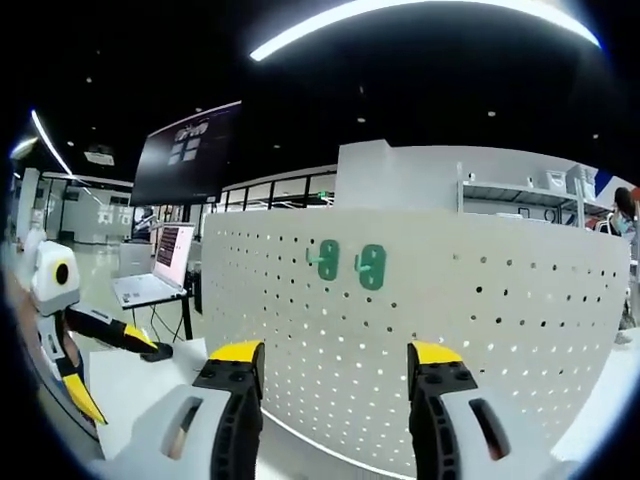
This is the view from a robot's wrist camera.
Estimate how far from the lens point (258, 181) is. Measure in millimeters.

4737 mm.

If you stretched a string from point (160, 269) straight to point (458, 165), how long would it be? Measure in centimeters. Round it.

243 cm.

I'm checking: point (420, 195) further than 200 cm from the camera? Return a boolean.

True

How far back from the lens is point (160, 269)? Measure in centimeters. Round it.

68 cm.

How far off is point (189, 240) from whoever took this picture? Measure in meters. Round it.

0.62 m.

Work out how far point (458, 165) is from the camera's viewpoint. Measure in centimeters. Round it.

174 cm.

